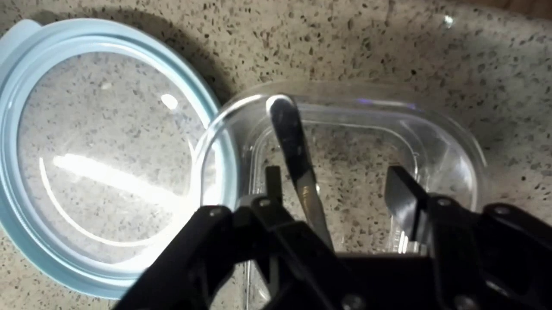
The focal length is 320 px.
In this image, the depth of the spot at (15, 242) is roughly 22.8 centimeters.
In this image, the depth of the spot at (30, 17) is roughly 21.6 centimeters.
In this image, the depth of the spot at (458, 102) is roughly 17.9 centimeters.
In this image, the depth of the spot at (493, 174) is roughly 18.2 centimeters.
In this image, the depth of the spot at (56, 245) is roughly 23.5 centimeters.
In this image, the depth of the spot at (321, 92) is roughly 18.6 centimeters.
